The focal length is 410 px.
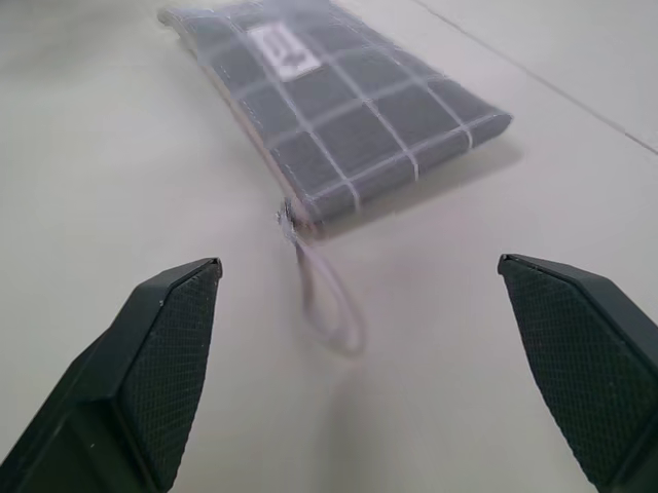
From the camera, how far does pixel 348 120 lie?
0.204 m

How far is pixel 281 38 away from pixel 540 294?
8.92 inches

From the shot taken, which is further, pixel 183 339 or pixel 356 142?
pixel 356 142

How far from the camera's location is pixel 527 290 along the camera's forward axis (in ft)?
0.293

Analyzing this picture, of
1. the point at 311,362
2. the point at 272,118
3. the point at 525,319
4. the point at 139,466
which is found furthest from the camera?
the point at 272,118

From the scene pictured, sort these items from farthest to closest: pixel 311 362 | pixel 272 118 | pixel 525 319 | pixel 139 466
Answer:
pixel 272 118, pixel 311 362, pixel 525 319, pixel 139 466

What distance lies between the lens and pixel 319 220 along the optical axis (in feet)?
0.577

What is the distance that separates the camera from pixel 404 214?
18.8cm

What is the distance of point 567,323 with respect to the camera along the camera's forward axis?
74 millimetres

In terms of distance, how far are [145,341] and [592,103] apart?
10.98 inches

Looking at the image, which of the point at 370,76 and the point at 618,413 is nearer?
the point at 618,413

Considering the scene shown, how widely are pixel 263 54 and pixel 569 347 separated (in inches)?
8.96

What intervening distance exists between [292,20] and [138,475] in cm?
27.3

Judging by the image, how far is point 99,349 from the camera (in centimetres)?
6.2

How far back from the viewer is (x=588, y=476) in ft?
0.223

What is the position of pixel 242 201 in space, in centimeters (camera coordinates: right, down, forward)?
(-3.9, -2.1, 19.5)

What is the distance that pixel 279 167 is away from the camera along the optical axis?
18.8 cm

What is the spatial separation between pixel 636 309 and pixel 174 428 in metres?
0.081

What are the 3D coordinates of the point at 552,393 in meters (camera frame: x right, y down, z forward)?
(0.045, 0.029, 0.079)

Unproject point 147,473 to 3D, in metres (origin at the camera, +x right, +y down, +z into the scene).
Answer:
(-0.027, 0.035, 0.062)

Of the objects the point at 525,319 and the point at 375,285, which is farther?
the point at 375,285

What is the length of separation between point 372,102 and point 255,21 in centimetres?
11.2

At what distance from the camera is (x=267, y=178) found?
20.6 cm
